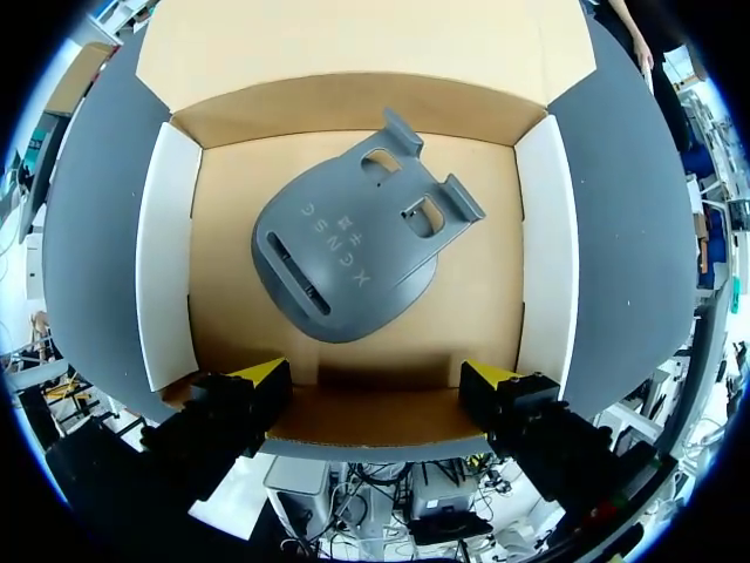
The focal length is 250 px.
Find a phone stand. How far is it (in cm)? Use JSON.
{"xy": [345, 251], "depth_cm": 9.0}
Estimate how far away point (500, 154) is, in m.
0.112
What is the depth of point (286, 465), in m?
0.708
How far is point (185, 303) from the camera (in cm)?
10.7
